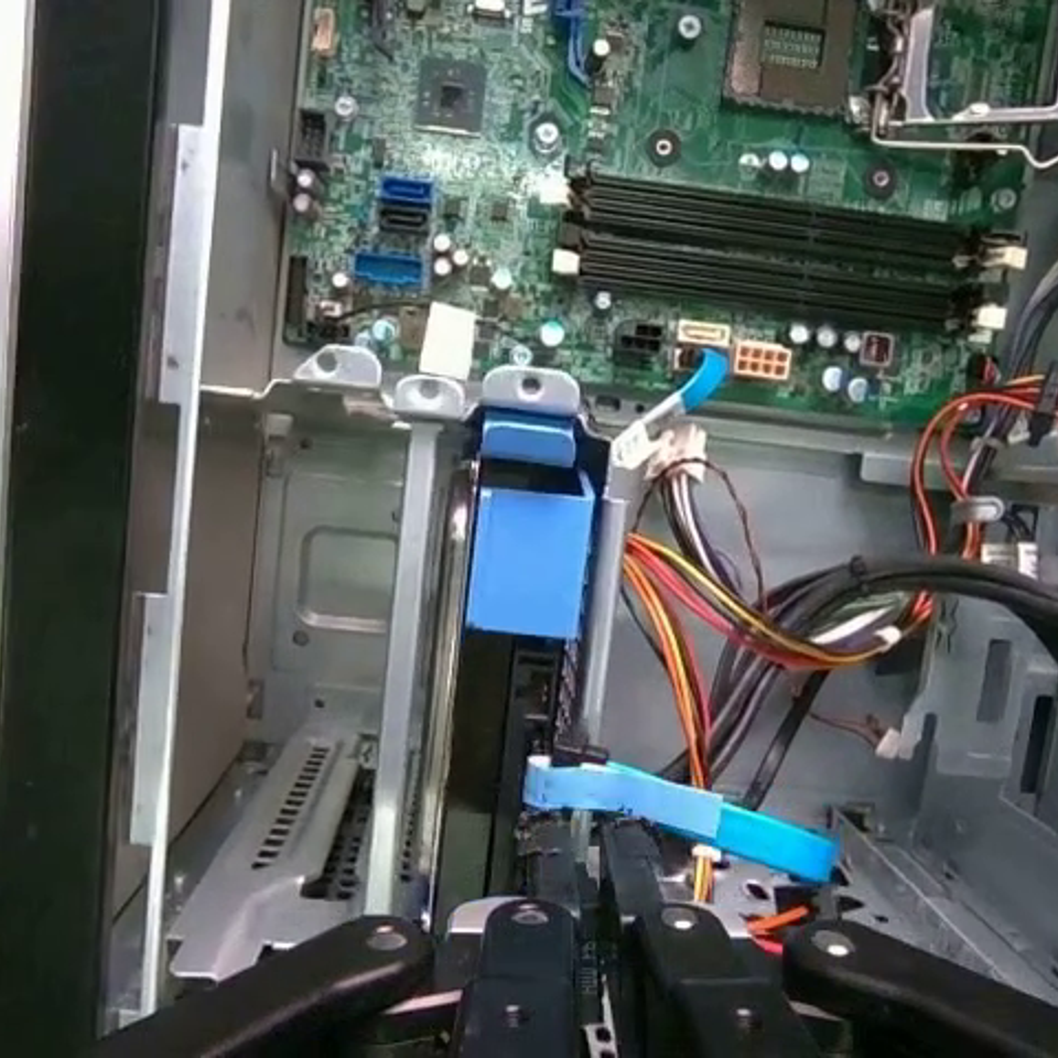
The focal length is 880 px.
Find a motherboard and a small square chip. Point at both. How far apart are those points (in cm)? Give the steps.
Motherboard: pixel (646, 186), depth ≈ 28.9 cm
Small square chip: pixel (452, 82), depth ≈ 28.7 cm
Gap across the image ≈ 7.3 cm
Depth gap = 28.9 - 28.7 = 0.2 cm
Distance = sqrt(gap across the image^2 + depth gap^2) = sqrt(7.3^2 + 0.2^2) = 7.3 cm
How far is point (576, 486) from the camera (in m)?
0.168
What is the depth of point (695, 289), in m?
0.293
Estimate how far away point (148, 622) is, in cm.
14.9
